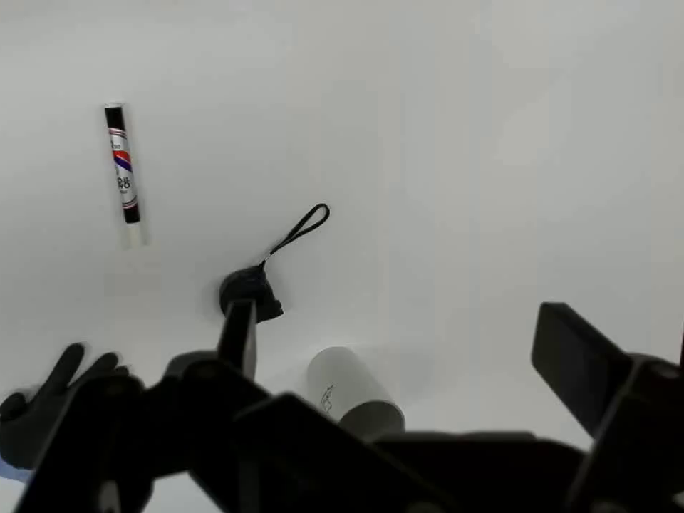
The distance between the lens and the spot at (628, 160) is 71.2 cm.
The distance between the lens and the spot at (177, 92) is 50.5 cm.
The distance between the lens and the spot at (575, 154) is 68.2 cm.
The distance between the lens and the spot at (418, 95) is 58.7 cm.
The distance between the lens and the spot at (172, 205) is 53.9 cm.
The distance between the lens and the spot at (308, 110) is 55.3 cm.
